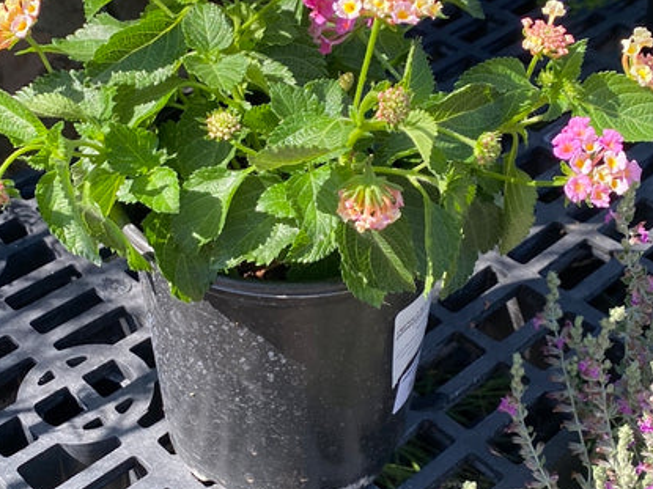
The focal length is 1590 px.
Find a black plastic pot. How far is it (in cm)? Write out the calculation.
Pixel: (284, 382)
Opposite edges: (158, 370), (406, 398)
Size in pixels = √((406 − 158)² + (398 − 370)²) = 250 px
Actual size ≈ 14.9 cm
Distance from the camera = focal length × actual size / size in pixels = 1590 × 14.9 / 250 = 94.8 cm
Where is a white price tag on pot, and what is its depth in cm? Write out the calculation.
Pixel: (408, 335)
Opposite edges: (392, 386), (420, 297)
Size in pixels = √((420 − 392)² + (386 − 297)²) = 93 px
Actual size ≈ 5.6 cm
Distance from the camera = focal length × actual size / size in pixels = 1590 × 5.6 / 93 = 95.7 cm
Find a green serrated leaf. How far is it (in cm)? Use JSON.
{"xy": [627, 109], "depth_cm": 90.6}
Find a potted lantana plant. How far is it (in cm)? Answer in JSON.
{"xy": [284, 147], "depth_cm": 84.0}
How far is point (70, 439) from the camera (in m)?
1.01
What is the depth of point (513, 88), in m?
0.92
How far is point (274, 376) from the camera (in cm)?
93.2
